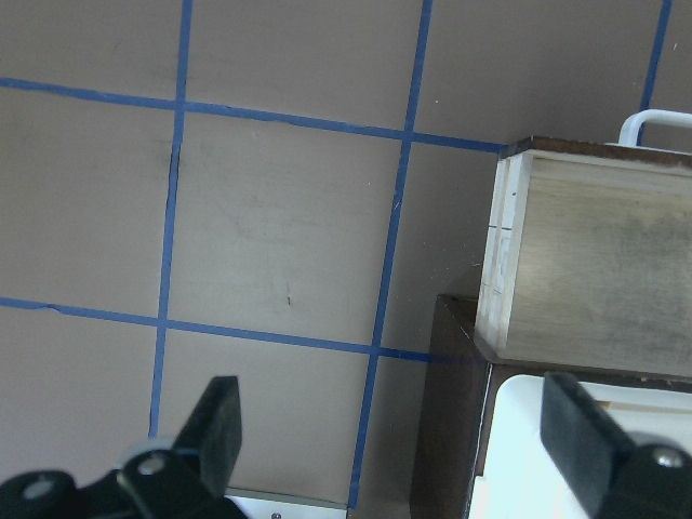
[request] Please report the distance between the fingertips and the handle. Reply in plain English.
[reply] The distance separating the handle from the fingertips is 0.342 m.
